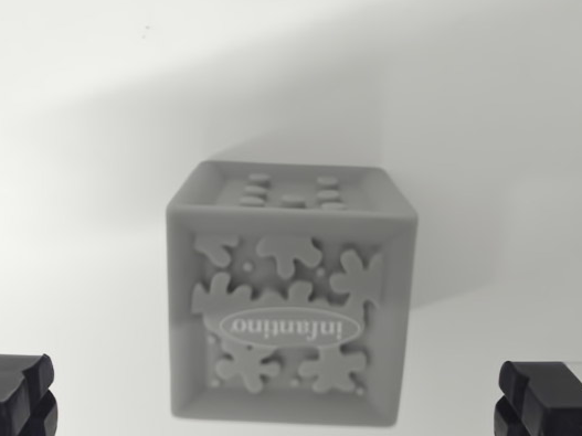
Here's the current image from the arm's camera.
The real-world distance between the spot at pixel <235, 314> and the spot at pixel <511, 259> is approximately 96 millimetres.
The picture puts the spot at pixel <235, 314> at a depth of 129 millimetres.
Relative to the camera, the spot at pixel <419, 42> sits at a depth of 159 millimetres.
